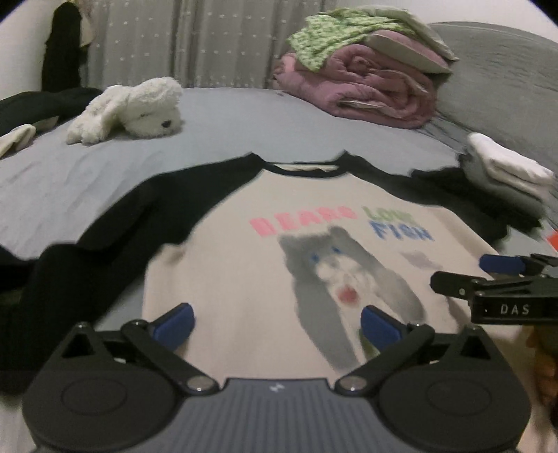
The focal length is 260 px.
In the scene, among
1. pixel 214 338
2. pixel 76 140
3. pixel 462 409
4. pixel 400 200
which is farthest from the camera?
pixel 76 140

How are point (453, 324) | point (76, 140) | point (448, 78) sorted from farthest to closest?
point (448, 78)
point (76, 140)
point (453, 324)

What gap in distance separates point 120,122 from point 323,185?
1.301ft

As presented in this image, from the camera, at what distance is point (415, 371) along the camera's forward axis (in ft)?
0.190

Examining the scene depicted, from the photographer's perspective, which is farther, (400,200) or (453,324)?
(400,200)

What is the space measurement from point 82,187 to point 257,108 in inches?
23.47

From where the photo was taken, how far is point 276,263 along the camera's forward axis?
0.187 metres

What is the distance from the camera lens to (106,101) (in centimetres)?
40.2

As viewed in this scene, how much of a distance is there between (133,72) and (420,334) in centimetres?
240.4

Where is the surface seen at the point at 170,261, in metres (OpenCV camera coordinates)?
(-0.074, 0.010, 0.169)

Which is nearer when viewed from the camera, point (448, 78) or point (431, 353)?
point (431, 353)

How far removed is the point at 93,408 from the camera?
4.0 cm

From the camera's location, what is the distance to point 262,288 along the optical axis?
16.8 cm

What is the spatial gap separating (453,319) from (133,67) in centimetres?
242.2

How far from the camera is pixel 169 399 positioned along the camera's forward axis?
0.050m

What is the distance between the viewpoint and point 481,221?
0.267 m

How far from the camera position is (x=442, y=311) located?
16.6cm

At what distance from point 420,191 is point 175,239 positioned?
12.41 inches

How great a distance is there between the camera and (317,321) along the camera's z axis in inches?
6.01

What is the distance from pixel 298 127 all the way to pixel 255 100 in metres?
0.379

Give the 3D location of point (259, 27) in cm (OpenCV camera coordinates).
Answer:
(-14.8, -180.5, 157.6)

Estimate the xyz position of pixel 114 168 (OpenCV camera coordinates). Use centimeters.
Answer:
(-21.8, -10.5, 28.9)

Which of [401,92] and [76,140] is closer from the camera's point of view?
[76,140]
